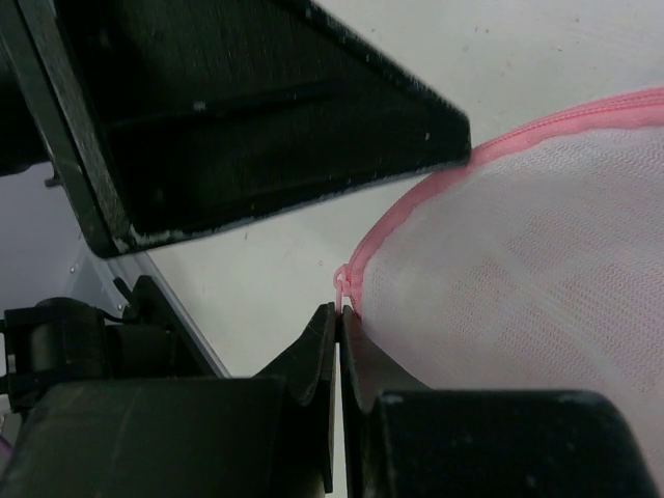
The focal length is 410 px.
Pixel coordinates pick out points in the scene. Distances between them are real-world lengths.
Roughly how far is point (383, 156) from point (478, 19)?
0.231m

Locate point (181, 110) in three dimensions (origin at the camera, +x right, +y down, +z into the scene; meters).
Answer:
(-0.034, -0.031, 0.086)

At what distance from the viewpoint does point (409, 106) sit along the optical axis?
0.321 feet

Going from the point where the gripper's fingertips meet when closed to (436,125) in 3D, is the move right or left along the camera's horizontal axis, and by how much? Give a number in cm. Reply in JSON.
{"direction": "right", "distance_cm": 2.5}

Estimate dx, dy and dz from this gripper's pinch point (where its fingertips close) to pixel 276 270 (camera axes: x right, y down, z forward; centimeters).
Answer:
(-5.5, -0.5, 21.1)

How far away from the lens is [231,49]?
0.085 metres

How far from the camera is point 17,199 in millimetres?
525

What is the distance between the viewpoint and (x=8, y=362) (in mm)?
304

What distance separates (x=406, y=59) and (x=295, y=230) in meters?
0.160

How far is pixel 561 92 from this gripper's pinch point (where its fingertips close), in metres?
0.191

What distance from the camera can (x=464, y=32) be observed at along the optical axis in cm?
27.4

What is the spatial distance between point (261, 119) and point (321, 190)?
2.1 centimetres

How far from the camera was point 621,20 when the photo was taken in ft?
0.721

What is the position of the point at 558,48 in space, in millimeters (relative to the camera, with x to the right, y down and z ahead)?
(129, -122, 237)

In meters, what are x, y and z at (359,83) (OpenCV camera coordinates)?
(0.004, -0.040, 0.094)

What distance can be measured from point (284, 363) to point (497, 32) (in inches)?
10.39

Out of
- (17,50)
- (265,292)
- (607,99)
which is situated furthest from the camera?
(265,292)

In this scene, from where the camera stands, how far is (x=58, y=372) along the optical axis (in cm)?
31.5

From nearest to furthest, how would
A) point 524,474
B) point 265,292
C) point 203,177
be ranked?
1. point 524,474
2. point 203,177
3. point 265,292

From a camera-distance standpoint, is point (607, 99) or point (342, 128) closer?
point (342, 128)

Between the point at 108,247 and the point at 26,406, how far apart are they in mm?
309

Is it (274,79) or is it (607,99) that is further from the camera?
(607,99)

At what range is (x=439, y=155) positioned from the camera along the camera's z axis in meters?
0.102

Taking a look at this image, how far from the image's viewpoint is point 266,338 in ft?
1.184

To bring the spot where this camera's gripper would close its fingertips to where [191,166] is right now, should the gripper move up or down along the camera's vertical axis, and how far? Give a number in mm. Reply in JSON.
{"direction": "up", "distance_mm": 38}

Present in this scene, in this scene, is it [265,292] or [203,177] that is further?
[265,292]
